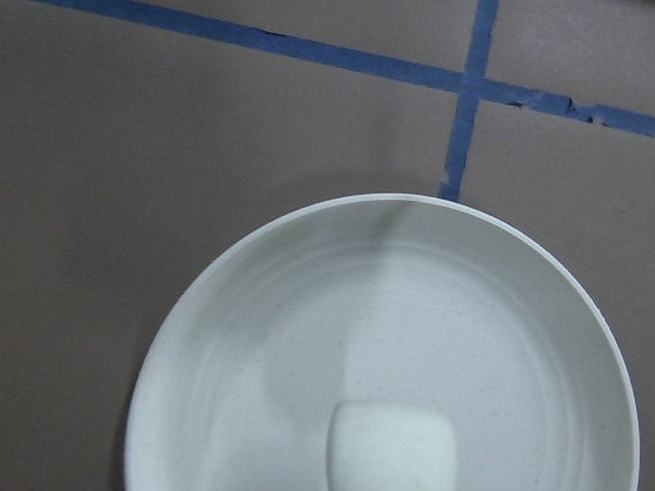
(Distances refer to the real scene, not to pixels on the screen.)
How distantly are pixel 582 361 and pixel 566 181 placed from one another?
0.082m

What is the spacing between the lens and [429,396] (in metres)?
0.238

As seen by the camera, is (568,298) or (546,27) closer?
(568,298)

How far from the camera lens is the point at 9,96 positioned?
0.252 meters

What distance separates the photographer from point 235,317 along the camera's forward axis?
0.234m

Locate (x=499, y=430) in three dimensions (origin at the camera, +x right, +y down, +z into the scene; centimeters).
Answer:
(7.5, 8.1, 23.7)

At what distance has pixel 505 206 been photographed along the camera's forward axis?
249mm

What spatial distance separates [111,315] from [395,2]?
7.61 inches

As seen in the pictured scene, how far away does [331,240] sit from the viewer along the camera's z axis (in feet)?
0.768

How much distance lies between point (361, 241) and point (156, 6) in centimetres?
14.4

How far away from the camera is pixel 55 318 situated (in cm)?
24.4

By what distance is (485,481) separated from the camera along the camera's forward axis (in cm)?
23.6

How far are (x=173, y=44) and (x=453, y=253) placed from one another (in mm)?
159

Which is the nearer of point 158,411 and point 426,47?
point 158,411

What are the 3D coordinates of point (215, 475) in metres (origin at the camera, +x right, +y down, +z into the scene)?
(-0.047, 0.098, 0.233)

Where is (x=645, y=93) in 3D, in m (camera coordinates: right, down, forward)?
(0.150, -0.072, 0.253)

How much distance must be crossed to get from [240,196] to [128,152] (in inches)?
2.13

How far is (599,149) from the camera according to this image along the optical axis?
25.1 centimetres

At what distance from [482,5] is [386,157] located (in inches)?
3.43

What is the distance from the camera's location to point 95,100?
25.2 centimetres
